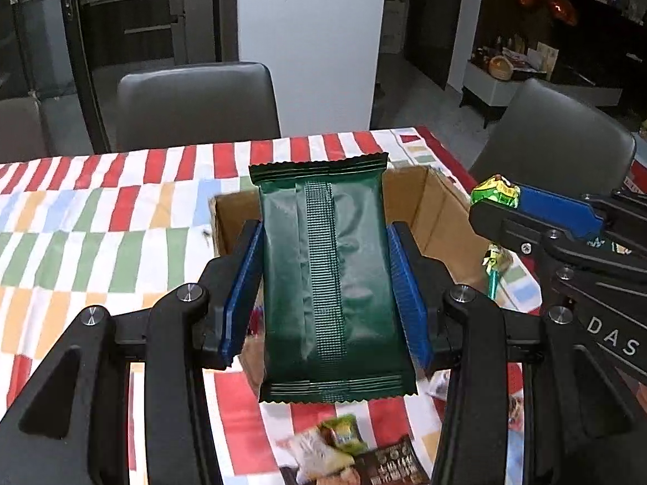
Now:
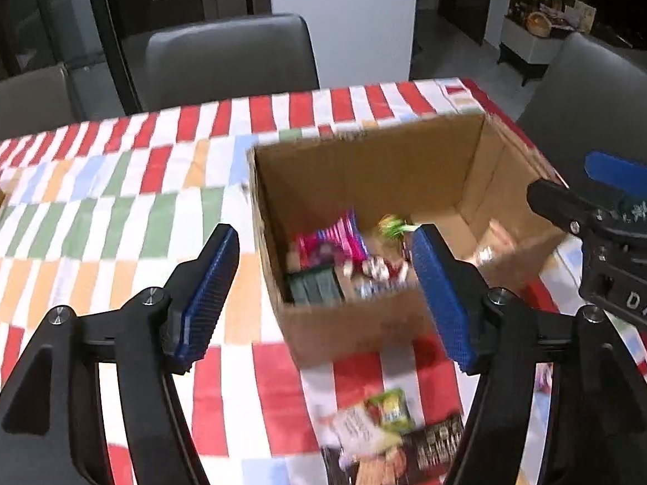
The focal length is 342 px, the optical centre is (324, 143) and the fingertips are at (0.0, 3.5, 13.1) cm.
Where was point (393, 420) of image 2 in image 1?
[346, 442]
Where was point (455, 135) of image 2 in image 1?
[402, 186]
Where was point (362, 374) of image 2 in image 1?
[316, 402]
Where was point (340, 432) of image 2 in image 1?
[297, 453]
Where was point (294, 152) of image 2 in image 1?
[253, 199]
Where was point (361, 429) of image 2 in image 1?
[316, 450]
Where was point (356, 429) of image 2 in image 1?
[311, 450]
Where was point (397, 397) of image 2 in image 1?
[349, 422]
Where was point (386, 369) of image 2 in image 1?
[338, 397]
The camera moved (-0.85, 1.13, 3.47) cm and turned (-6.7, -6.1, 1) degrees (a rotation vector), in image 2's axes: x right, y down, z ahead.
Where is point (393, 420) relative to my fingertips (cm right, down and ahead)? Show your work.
Match in image 1: (346, 442)
Lens distortion: too large to triangulate
Estimated depth ~ 21.1 cm
Right of the camera ~ 5.8 cm
Down from the camera ~ 23.2 cm
Offset = (right, down, depth) - fingertips = (5.8, 23.2, 21.1) - (0.0, 3.5, 13.1) = (5.8, 19.7, 8.0) cm
Is that point where the fingertips would close? no
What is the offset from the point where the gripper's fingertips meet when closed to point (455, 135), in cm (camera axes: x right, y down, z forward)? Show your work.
Match in image 1: (402, 186)
Lens distortion: too large to triangulate
Estimated depth ~ 31.6 cm
Right of the camera ~ 12.7 cm
Down from the camera ~ -0.8 cm
Offset = (right, down, depth) - fingertips = (12.7, -0.8, 31.6) - (0.0, 3.5, 13.1) = (12.7, -4.3, 18.5) cm
Is that point where the fingertips would close? no
